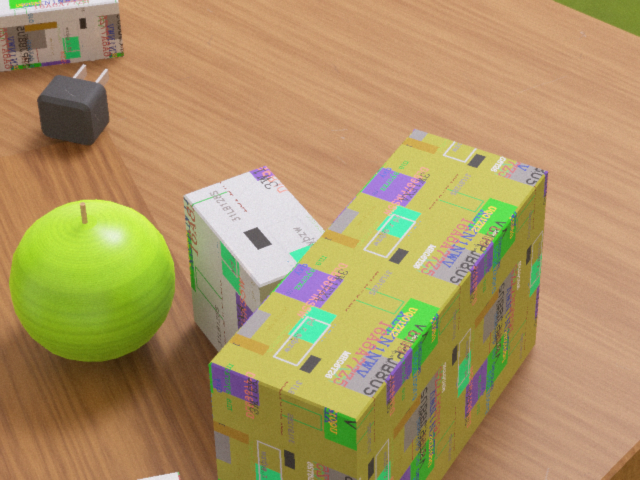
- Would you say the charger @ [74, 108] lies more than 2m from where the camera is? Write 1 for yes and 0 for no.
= 0
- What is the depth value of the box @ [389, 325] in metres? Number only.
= 0.689
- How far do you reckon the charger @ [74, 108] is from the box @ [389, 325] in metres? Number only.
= 0.296
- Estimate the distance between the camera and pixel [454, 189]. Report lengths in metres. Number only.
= 0.750
